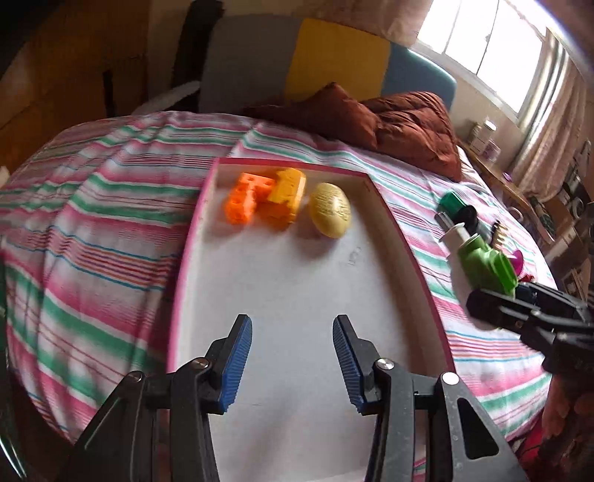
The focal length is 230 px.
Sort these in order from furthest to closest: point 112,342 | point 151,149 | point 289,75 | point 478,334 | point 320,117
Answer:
point 289,75, point 320,117, point 151,149, point 478,334, point 112,342

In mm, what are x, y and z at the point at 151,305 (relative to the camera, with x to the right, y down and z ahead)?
(-100, 33, 138)

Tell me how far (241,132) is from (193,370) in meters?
0.377

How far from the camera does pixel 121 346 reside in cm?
12.4

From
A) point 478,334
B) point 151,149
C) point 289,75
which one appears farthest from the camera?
point 289,75

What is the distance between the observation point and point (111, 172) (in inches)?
9.34

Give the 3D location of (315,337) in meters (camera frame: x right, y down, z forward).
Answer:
(0.017, 0.057, 0.158)

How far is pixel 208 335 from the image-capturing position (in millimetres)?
145

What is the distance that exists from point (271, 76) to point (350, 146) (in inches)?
25.26

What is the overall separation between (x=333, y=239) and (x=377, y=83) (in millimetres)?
894

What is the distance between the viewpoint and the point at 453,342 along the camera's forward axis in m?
0.174

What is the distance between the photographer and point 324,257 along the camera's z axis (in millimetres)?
205

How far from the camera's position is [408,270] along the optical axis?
0.192 m

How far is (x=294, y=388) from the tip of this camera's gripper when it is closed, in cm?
5.1

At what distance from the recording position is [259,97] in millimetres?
769

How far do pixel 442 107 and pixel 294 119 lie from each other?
52.0cm

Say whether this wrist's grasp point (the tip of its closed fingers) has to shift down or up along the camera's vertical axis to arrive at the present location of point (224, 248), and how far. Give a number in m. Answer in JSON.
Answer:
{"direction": "up", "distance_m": 0.043}

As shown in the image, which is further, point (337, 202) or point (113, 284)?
point (337, 202)

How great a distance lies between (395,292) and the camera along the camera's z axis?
0.639 ft

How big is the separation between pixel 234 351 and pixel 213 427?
0.074 meters

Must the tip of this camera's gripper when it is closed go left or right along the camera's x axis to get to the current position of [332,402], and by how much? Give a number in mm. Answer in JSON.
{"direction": "right", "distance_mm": 28}

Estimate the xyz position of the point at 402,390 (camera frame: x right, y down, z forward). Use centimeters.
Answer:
(3.7, 4.5, 6.1)

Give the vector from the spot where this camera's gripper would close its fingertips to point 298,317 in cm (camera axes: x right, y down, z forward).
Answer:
(0.5, 0.9, 3.5)

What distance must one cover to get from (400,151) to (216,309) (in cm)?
44.6

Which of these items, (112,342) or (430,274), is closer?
(112,342)

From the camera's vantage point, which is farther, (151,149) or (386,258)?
(151,149)

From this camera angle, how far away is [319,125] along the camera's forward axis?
37.3 centimetres
